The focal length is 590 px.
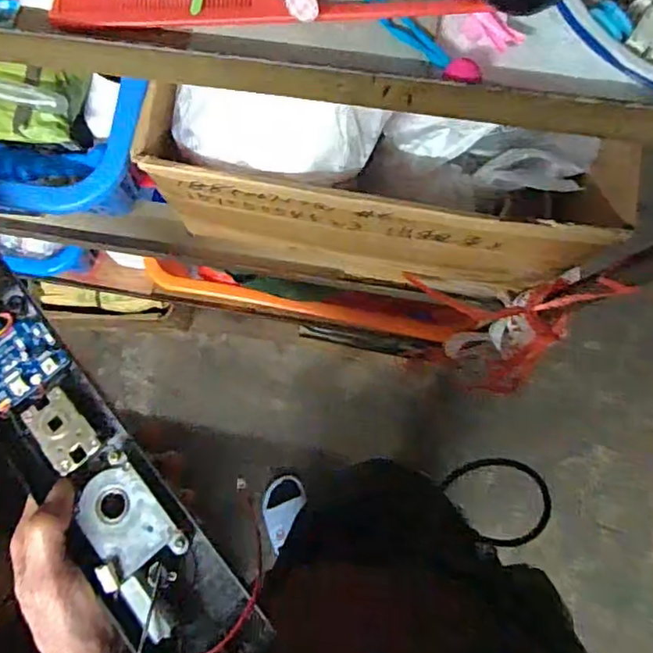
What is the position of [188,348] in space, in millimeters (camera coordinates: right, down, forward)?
(-350, 52, 1480)

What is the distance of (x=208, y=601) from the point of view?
0.395m

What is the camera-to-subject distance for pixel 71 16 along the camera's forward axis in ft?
0.779

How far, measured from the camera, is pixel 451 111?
9.16 inches

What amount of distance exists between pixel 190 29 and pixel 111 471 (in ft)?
0.936

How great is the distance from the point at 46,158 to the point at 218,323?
95.6cm

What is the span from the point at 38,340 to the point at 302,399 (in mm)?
1142

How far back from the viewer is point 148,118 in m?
0.444

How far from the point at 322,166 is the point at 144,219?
243mm

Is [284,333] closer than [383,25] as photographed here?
No

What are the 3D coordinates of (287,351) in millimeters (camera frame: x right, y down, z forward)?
(-102, 59, 1523)

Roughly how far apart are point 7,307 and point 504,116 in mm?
366

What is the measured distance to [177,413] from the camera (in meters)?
1.496

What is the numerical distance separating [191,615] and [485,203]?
1.244 feet

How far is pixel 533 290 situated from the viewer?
594 millimetres

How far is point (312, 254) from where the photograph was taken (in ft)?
2.101

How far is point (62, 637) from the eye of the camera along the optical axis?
1.184ft

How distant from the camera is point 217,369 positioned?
4.971 ft

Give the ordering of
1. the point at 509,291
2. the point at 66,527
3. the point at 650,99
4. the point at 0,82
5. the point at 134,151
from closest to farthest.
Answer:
the point at 650,99, the point at 66,527, the point at 134,151, the point at 0,82, the point at 509,291

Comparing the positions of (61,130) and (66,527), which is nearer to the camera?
(66,527)

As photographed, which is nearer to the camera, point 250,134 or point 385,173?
point 250,134

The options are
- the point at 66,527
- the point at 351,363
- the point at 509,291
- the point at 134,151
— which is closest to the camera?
the point at 66,527

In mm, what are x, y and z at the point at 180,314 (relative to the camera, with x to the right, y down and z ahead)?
(-366, -34, 1449)
